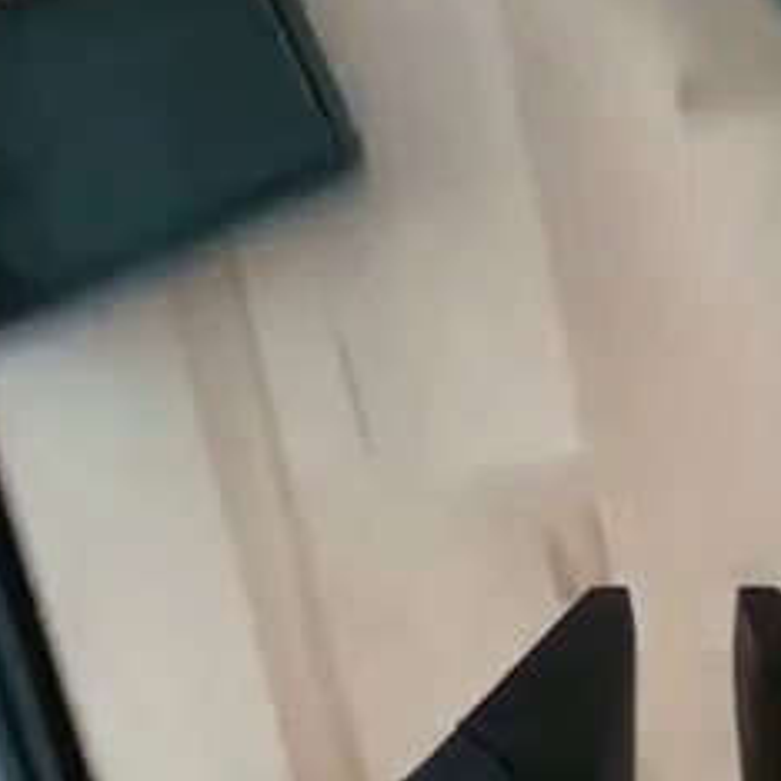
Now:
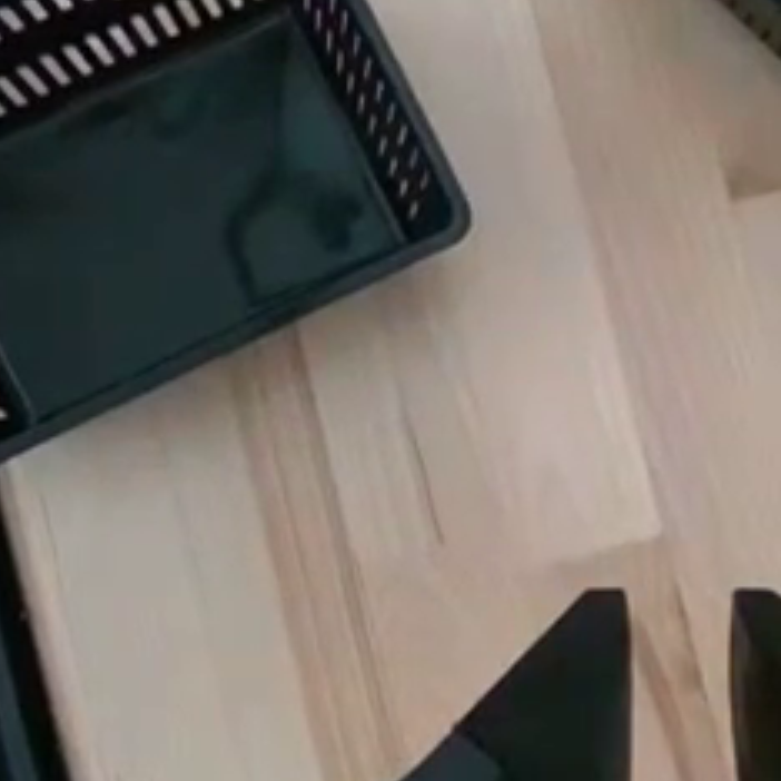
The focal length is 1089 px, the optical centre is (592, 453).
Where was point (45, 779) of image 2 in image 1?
[16, 635]
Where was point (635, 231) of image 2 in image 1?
[579, 147]
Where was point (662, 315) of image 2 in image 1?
[601, 238]
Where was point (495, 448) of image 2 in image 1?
[425, 366]
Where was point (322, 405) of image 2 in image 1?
[256, 311]
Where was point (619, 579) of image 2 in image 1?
[541, 500]
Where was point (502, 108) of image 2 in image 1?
[444, 4]
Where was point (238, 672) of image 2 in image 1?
[182, 557]
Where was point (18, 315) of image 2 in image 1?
out of view
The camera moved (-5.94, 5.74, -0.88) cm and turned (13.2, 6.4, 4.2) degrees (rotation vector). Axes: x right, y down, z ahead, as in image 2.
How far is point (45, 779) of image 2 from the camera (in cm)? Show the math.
Same point in image 1: (16, 635)
Lens distortion: small
Corrected for the turn = (16, 635) rotated by (-13.2, -6.4, -4.2) degrees = (-176, 987)
Shift in x = -176 - 45 = -221 px
Pixels from centre = -176 - 592 = -768 px
Depth = (focal length * move right - pixels from centre * move ahead) / shift = (1089 * (-5.94) - (-768) * (-0.88)) / (-221) = (-6468.66 - 675.84) / (-221) = -7144.5 / (-221) = 32.3 cm
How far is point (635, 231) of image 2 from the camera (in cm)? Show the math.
Same point in image 1: (579, 147)
Lens distortion: small
Corrected for the turn = (579, 147) rotated by (-13.2, -6.4, -4.2) degrees = (446, 410)
Shift in x = 446 - 635 = -189 px
Pixels from centre = 446 - 592 = -146 px
Depth = (focal length * move right - pixels from centre * move ahead) / shift = (1089 * (-5.94) - (-146) * (-0.88)) / (-189) = (-6468.66 - 128.48) / (-189) = -6597.14 / (-189) = 34.9 cm
